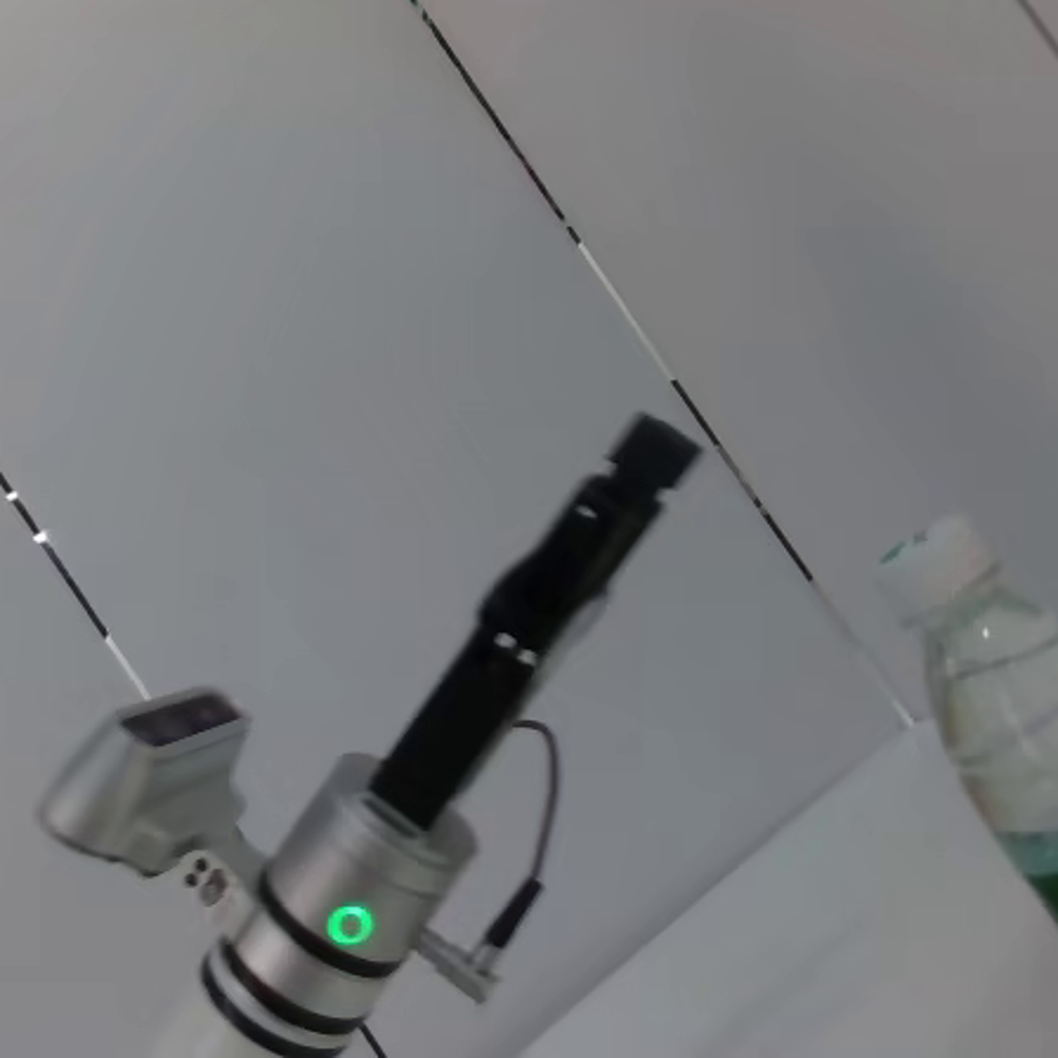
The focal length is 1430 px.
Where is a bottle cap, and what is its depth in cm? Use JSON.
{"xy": [943, 560], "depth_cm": 42.3}
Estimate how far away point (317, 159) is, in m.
0.918
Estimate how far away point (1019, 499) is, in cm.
76.6
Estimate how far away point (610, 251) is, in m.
0.944
